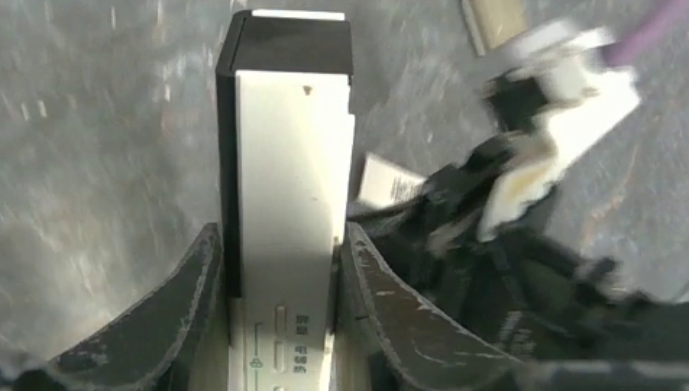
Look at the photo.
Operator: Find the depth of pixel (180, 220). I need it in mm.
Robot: 305 millimeters
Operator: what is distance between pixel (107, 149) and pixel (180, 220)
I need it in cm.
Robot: 5.0 centimeters
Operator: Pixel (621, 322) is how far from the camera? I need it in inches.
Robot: 6.9 inches
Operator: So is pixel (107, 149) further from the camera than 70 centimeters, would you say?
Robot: no
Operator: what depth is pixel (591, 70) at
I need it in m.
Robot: 0.217 meters
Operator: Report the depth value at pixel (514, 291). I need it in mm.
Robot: 249 millimeters
